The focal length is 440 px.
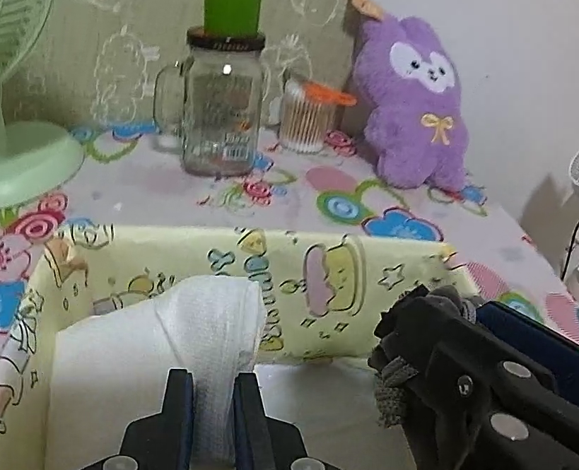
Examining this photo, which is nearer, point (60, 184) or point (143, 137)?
point (60, 184)

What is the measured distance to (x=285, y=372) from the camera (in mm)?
234

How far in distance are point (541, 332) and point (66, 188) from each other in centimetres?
39.6

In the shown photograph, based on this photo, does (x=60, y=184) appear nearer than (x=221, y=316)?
No

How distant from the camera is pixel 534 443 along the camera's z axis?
2.06 inches

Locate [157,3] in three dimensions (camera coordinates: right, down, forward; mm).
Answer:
(-138, -270, 433)

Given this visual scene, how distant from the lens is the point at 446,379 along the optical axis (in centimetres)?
9.8

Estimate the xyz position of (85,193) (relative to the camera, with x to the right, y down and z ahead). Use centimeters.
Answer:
(-18.8, -4.2, 37.2)

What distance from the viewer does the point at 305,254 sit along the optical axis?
203mm

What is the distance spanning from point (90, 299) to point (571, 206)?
972 mm

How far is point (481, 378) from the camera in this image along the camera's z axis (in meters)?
0.084

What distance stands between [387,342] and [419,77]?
1.334ft

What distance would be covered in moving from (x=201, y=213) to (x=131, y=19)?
26.0 cm

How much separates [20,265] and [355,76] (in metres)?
0.411

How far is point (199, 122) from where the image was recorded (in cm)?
39.1

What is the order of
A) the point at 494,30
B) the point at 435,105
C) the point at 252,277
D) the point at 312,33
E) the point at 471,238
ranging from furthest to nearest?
the point at 494,30 > the point at 312,33 > the point at 435,105 > the point at 471,238 > the point at 252,277

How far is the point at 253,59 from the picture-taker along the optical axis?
37.3 centimetres

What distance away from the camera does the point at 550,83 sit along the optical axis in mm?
624

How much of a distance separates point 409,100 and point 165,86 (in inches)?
11.08

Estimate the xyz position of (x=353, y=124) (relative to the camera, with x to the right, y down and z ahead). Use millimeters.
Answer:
(84, -139, 538)

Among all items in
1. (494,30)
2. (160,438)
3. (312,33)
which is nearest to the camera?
(160,438)

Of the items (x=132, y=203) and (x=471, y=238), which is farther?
(x=471, y=238)

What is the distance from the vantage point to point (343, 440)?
0.209 meters
